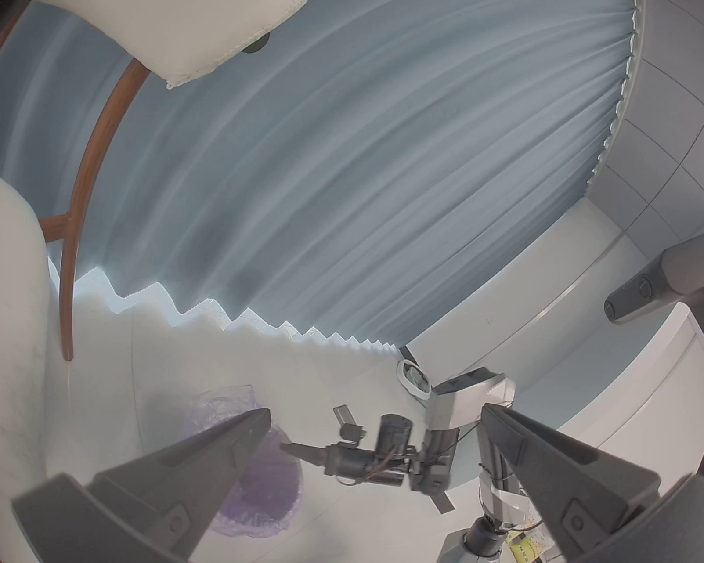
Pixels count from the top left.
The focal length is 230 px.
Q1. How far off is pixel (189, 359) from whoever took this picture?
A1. About 59.5 centimetres.

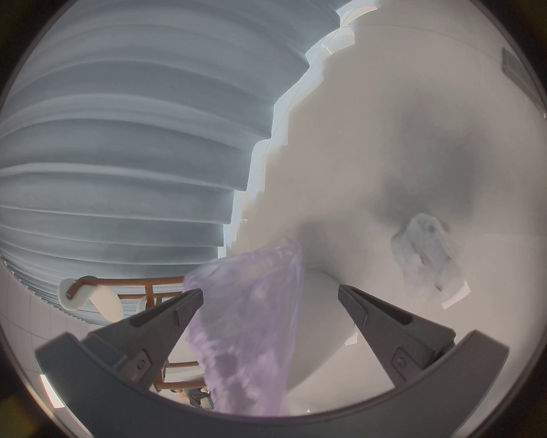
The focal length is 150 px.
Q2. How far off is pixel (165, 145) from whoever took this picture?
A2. About 35.0 centimetres.

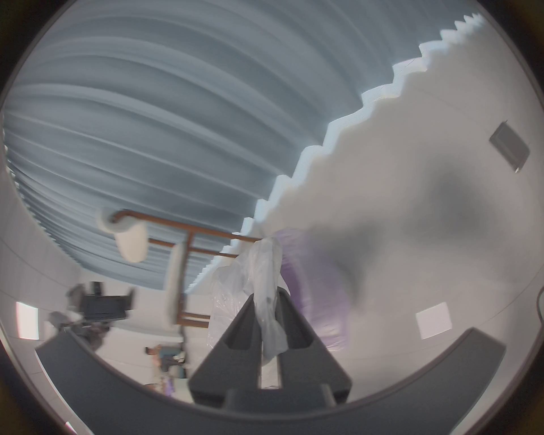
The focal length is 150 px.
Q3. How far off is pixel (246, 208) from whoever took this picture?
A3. About 86.9 centimetres.

